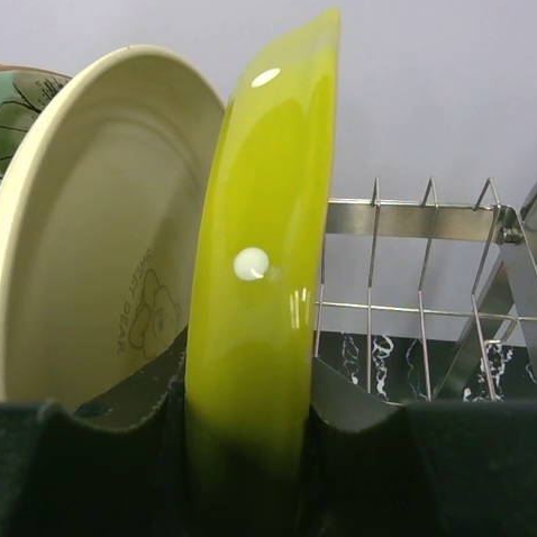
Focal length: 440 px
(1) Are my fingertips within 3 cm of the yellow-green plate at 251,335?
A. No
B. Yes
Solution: A. No
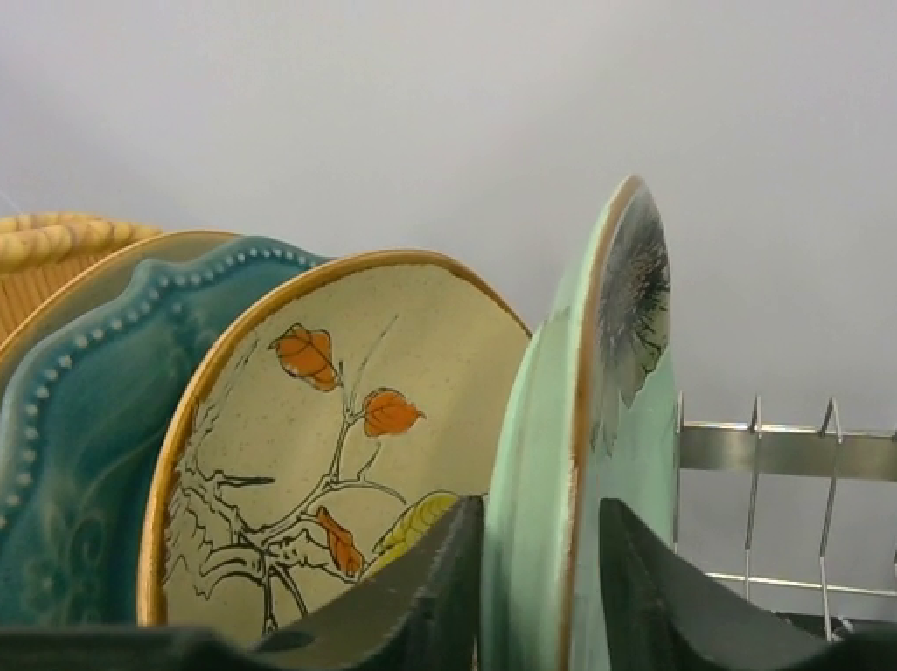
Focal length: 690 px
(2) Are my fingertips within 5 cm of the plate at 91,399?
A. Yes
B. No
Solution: B. No
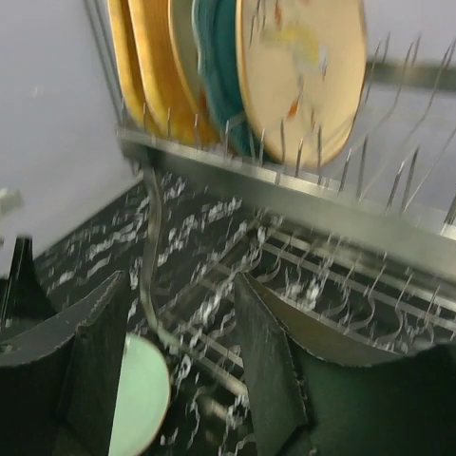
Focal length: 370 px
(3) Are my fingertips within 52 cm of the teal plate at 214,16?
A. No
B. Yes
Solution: B. Yes
